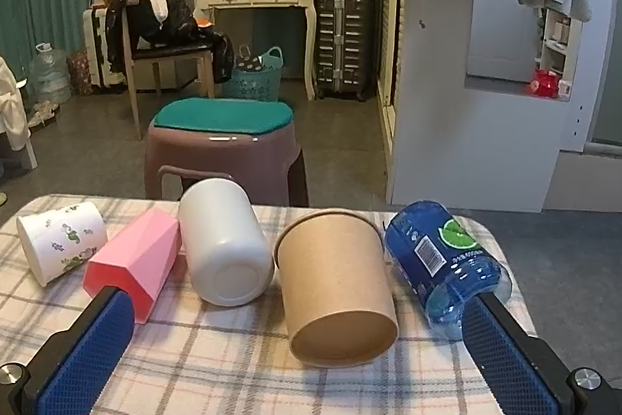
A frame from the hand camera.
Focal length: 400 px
Which is horizontally closer to the right edge of the image, the plain white cup seen at (225, 250) or the white floral cup seen at (62, 241)?
[1] the white floral cup
[2] the plain white cup
-> 2
From the camera's view, which side of the brown paper cup seen at (336, 285) should you push, left or right, to slide it toward the pink faceted cup seen at (137, 260)?
[1] left
[2] right
-> 2
In a swap of the white floral cup seen at (62, 241) and the plain white cup seen at (225, 250), is the white floral cup seen at (62, 241)'s trip across the image toward the right or left?
[1] right
[2] left
-> 1
